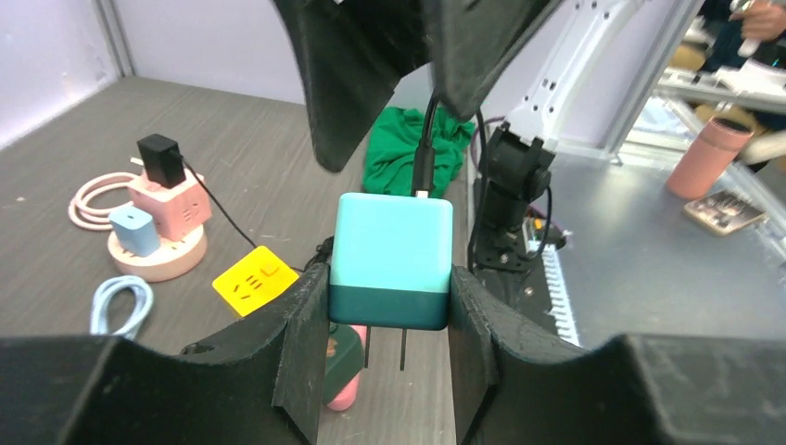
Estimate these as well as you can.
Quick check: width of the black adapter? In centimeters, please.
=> Approx. 4.3 cm.
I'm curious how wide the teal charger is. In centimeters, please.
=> Approx. 4.0 cm.
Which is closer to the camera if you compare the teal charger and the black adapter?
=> The teal charger.
